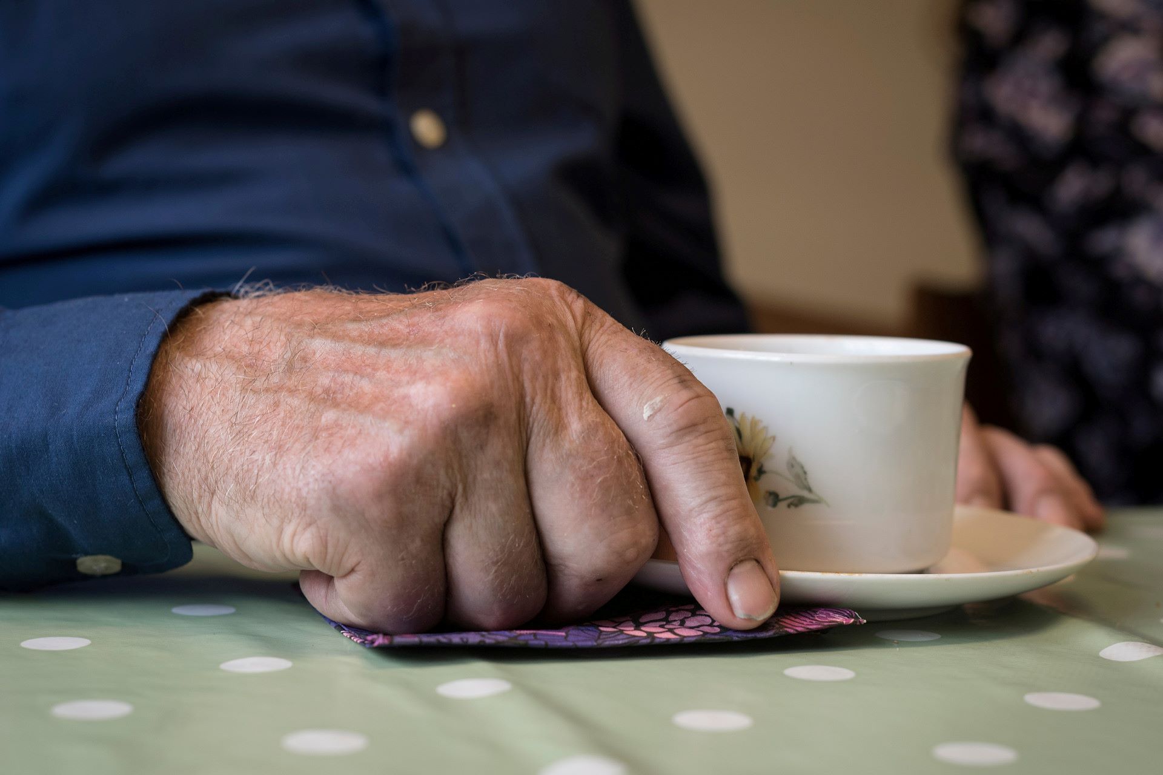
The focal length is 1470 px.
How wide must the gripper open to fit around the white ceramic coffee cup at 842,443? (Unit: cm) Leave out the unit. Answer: 8.9
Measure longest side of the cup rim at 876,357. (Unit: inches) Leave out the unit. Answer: 3.5
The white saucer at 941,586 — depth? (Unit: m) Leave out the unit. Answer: 0.365
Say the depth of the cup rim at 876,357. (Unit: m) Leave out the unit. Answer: 0.391
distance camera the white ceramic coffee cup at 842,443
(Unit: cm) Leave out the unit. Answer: 39.8
